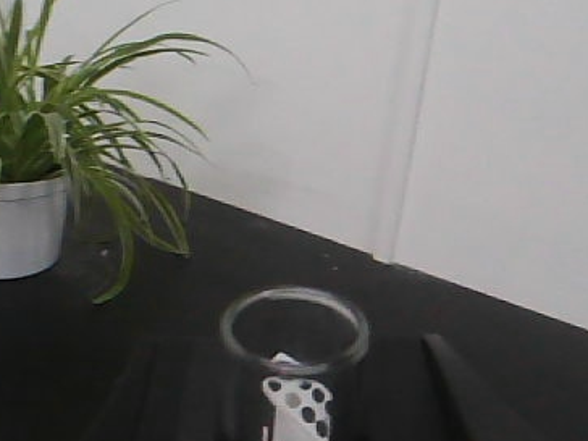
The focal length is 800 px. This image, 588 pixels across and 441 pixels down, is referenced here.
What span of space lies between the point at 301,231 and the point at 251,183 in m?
0.116

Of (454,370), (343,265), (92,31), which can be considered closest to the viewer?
(454,370)

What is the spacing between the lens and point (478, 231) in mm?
1097

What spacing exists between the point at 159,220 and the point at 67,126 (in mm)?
287

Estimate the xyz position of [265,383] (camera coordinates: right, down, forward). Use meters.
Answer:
(-0.004, 0.021, 0.104)

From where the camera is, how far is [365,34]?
109.6 centimetres

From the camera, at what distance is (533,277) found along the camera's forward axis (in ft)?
3.534

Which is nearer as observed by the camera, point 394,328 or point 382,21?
point 394,328

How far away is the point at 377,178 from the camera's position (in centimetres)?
115.0

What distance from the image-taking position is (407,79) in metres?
1.085

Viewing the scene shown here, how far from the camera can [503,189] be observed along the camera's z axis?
41.91 inches

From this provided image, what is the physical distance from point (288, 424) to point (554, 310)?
3.412 ft

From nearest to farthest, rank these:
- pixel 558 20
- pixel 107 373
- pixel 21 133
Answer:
pixel 107 373, pixel 21 133, pixel 558 20

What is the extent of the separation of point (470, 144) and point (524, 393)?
34.2 cm

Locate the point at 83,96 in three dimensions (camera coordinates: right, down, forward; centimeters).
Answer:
(-23.6, -13.9, 87.8)

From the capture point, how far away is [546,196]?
1.038 m

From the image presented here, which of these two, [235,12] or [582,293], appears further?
[235,12]

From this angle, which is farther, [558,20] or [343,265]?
[343,265]

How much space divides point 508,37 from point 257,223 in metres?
0.467

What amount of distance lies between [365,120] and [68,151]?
43.1 centimetres

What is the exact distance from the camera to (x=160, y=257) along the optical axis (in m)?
1.074

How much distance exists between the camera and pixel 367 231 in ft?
3.881

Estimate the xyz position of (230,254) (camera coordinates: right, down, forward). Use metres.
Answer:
(-0.091, 0.048, 1.117)
